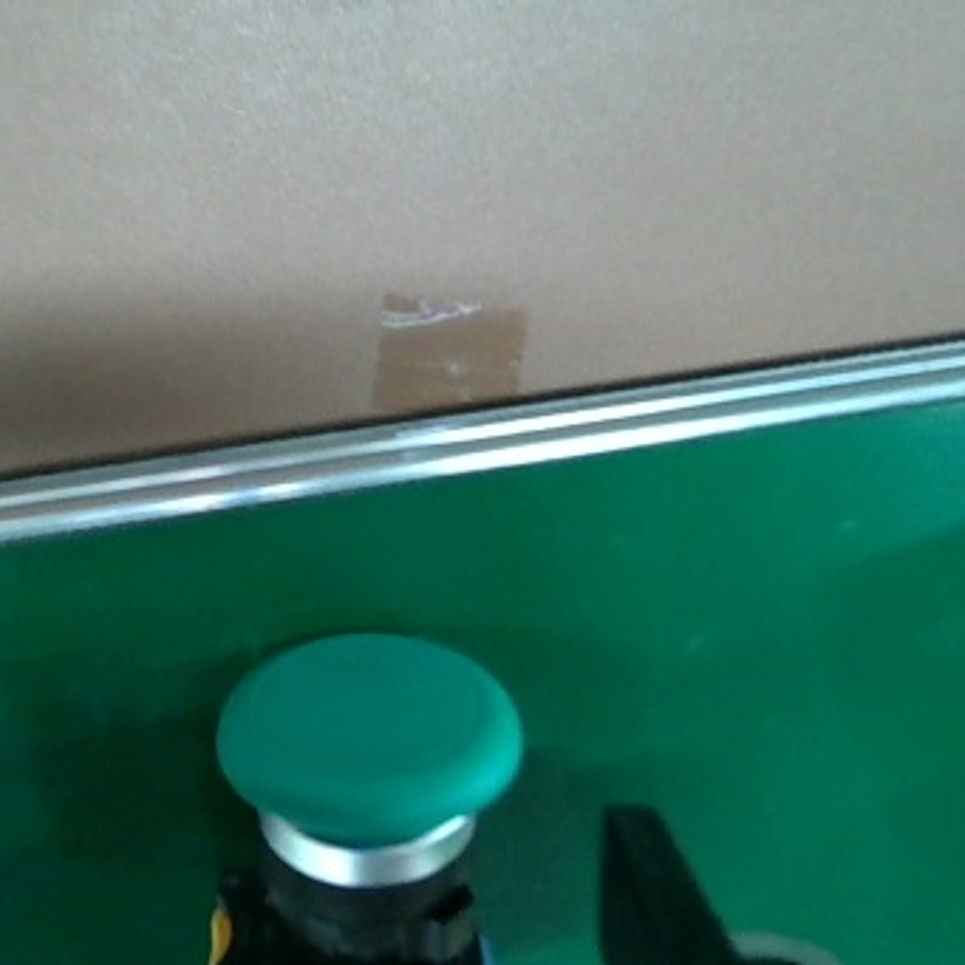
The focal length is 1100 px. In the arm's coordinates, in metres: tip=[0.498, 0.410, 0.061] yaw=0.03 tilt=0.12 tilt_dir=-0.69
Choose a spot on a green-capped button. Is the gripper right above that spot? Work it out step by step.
Green-capped button: pixel (369, 740)
Spot straight below the gripper: (294, 833)
Error right in the image ≈ 0.010 m
Error up in the image ≈ 0.023 m
Image right, in the arm's axes = (cos(yaw), sin(yaw)) = (cos(0.03), sin(0.03)) = (1.000, 0.030)
Image up, in the arm's axes = (-sin(yaw), cos(yaw)) = (-0.030, 1.000)
Move = error right × image right + error up × image up = 0.010 × (1.000, 0.030) + 0.023 × (-0.030, 1.000) = (0.009, 0.023) m
Target = tip + move = (0.498, 0.410) + (0.009, 0.023) = (0.507, 0.433) m
Distance to move = √(0.009² + 0.023²) = 0.025 m
Lined up (within 0.02 m)? 0.025 ≥ 0.02, so no
